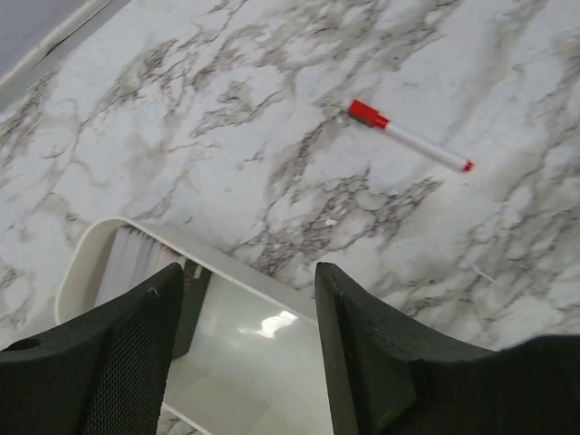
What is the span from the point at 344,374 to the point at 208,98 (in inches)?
12.40

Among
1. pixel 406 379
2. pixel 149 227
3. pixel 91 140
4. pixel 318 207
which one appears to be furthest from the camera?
pixel 91 140

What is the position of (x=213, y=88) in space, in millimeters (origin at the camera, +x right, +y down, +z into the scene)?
(-72, -120, 362)

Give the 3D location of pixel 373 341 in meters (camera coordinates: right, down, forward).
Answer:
(0.016, 0.024, 0.077)

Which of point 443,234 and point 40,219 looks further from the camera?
point 40,219

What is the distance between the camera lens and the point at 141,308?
0.10m

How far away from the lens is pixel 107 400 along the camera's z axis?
74 mm

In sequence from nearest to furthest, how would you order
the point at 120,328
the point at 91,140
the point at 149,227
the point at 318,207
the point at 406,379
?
the point at 406,379 → the point at 120,328 → the point at 149,227 → the point at 318,207 → the point at 91,140

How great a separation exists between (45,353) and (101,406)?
17mm

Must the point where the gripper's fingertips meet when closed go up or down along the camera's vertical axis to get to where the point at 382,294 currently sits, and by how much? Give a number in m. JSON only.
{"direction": "down", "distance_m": 0.040}

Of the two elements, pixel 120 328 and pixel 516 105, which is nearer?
pixel 120 328

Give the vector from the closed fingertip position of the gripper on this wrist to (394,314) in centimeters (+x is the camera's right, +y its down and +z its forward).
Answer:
(4.1, 0.3, -5.3)

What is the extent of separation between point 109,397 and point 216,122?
310mm

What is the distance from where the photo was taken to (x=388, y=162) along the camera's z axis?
0.32 metres

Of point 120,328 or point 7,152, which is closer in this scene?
point 120,328

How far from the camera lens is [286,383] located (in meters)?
0.32

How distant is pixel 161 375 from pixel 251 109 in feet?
0.91

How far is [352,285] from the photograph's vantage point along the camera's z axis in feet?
0.39

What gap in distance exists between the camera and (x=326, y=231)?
32.6 cm

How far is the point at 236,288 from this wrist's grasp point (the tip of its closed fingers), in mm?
190

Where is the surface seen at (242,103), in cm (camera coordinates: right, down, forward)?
(-4.3, -10.3, 35.4)

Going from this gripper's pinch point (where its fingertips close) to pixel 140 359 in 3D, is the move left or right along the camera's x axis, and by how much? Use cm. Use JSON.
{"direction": "left", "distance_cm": 2.1}

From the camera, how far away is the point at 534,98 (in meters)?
0.31

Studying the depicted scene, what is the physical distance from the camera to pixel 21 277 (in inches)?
15.06

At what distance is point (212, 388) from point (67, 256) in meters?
0.20

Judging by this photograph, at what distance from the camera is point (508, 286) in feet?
0.97
